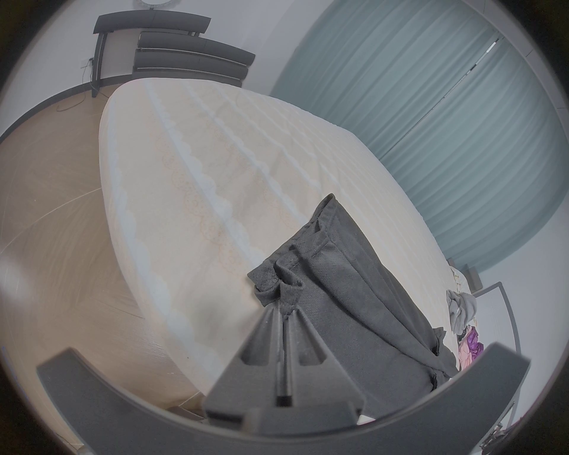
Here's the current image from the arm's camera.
Give me the range from the camera to point (185, 300). (Unit: mm) A rough figure will do.
85
Depth reading at point (209, 169)? (Unit: mm) A rough figure will do.
143
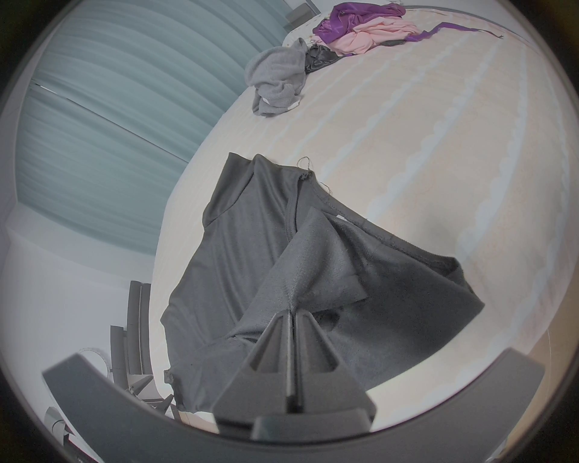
Give me the range from the camera to point (218, 204). (Unit: mm) A rough figure will do.
292
Depth reading at point (343, 211)? (Unit: mm) A rough figure will do.
145
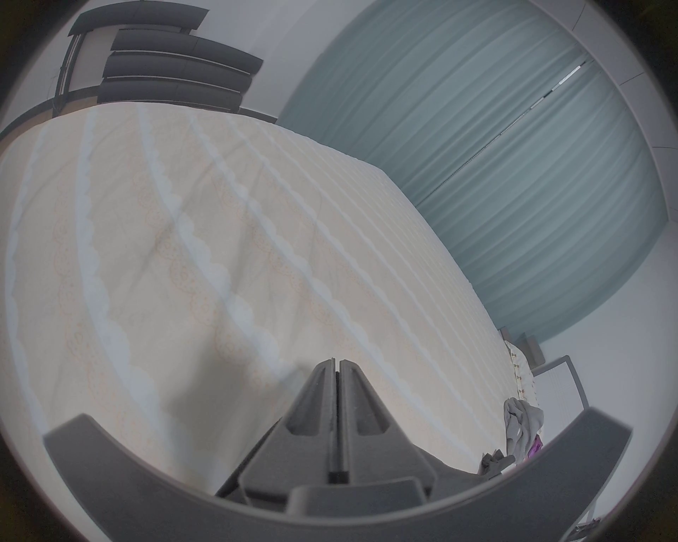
Give me the range from the camera to point (414, 329). (Unit: mm) A rough figure will do.
248
Depth reading at point (230, 149)? (Unit: mm) A rough figure will do.
202
